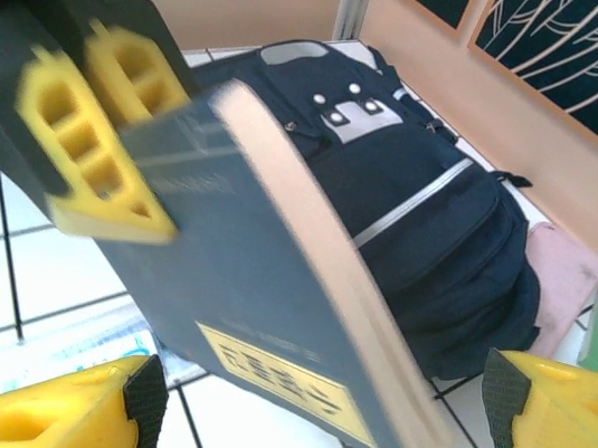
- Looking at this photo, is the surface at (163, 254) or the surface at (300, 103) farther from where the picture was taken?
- The surface at (300, 103) is the farther one.
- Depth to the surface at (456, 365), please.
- 14.0 in or so.
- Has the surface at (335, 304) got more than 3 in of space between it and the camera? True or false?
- true
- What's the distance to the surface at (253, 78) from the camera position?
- That's 20.7 in.
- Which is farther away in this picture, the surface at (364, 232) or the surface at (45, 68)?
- The surface at (364, 232) lies farther out.
